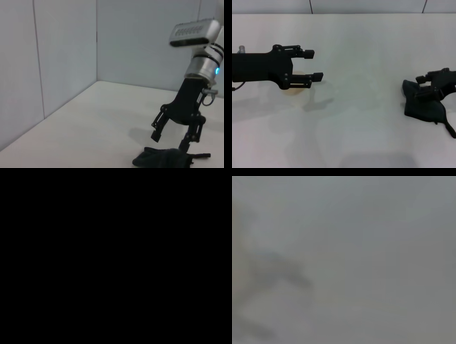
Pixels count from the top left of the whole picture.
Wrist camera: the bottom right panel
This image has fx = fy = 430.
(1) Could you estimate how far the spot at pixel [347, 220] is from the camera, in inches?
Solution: 22.5 inches
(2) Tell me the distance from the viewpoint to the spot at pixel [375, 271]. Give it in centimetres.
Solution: 50.3 centimetres
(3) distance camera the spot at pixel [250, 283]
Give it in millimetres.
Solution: 511 millimetres
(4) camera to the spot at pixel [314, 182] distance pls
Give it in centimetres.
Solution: 64.5 centimetres
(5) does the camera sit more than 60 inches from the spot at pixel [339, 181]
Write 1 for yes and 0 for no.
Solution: 0
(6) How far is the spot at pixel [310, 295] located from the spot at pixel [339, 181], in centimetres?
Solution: 22.1 centimetres
